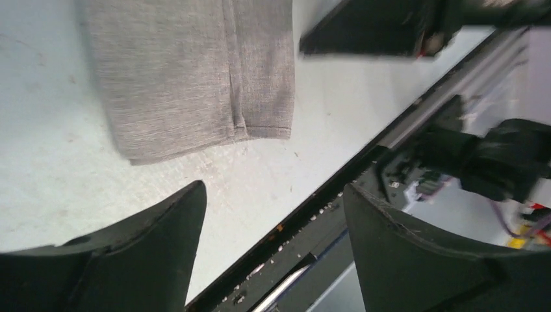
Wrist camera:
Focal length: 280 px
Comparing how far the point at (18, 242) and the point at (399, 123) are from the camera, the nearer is the point at (18, 242).
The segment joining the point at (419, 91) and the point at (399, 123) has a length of 0.053 m.
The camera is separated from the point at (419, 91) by 0.389 m.
